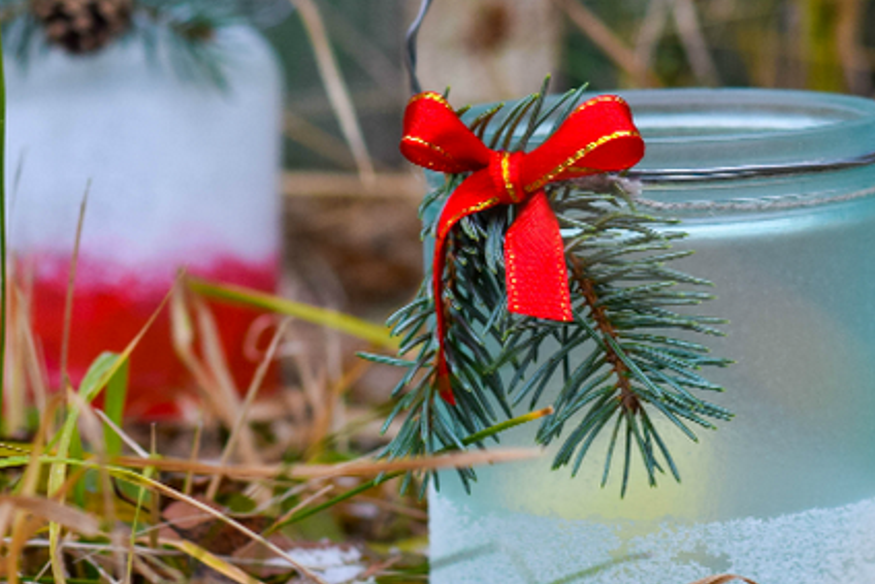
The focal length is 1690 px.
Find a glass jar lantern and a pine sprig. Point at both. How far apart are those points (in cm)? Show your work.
Glass jar lantern: pixel (776, 388), depth ≈ 29.9 cm
Pine sprig: pixel (560, 360), depth ≈ 28.7 cm
Offset across the image ≈ 4.0 cm
Depth offset = 29.9 - 28.7 = 1.2 cm
Distance = sqrt(offset across the image^2 + depth offset^2) = sqrt(4.0^2 + 1.2^2) = 4.2 cm
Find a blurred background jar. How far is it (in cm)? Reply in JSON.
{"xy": [100, 164], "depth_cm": 47.4}
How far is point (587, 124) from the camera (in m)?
0.278
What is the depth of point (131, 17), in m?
0.475
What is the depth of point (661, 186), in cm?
29.3
